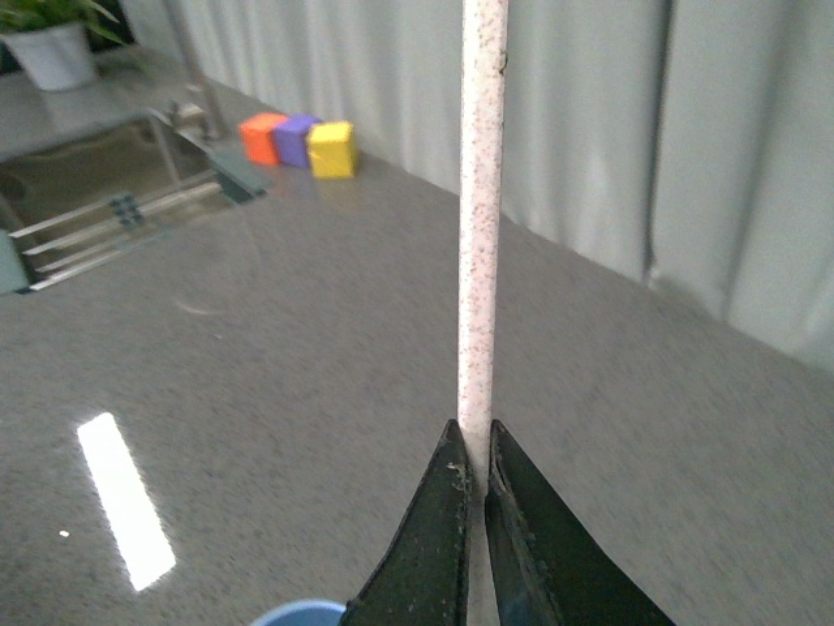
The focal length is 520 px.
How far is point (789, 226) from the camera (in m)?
0.430
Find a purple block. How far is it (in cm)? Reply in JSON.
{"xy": [291, 136], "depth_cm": 83.2}
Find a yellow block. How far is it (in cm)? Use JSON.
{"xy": [331, 146], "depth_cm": 79.6}
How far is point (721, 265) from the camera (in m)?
0.483
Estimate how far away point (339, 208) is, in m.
0.756
